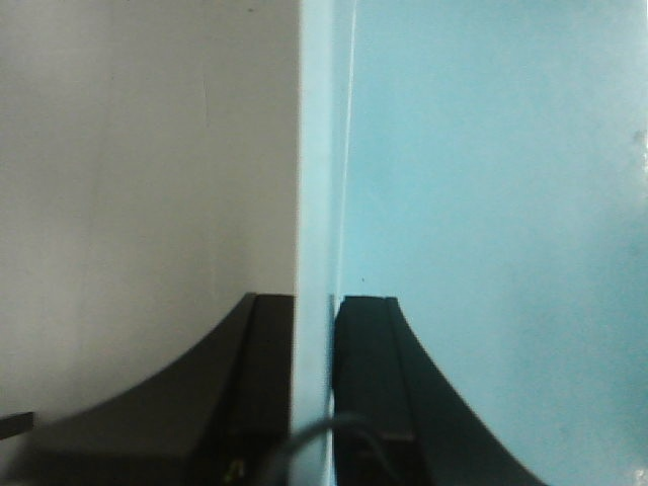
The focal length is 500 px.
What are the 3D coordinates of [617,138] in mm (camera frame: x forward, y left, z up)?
(195, -119, 32)

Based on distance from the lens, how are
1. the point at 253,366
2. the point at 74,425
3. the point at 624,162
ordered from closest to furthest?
the point at 74,425 → the point at 253,366 → the point at 624,162

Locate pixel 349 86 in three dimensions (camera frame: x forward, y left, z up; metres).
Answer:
(0.229, -0.017, 0.062)

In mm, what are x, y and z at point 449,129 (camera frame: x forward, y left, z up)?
(222, -61, 41)

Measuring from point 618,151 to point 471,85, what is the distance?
0.063m

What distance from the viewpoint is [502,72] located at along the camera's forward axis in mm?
210

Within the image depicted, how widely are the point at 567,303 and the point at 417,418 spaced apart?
6.28 inches

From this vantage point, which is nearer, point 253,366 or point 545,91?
point 253,366

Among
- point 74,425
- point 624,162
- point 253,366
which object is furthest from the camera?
point 624,162

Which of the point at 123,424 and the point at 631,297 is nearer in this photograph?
the point at 123,424

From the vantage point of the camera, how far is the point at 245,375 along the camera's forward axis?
8.5cm

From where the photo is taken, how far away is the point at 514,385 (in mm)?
213

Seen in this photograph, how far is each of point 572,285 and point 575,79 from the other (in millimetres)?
82

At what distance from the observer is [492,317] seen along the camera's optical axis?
0.215 metres

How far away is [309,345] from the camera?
0.079 metres

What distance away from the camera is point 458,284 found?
8.62 inches

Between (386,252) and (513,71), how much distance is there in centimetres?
9.3

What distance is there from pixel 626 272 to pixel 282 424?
0.177m

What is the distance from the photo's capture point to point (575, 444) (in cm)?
20.5

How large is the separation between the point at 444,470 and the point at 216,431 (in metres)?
0.030

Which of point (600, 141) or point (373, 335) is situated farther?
point (600, 141)

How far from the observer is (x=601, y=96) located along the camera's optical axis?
19.6 cm

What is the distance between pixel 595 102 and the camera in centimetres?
19.7
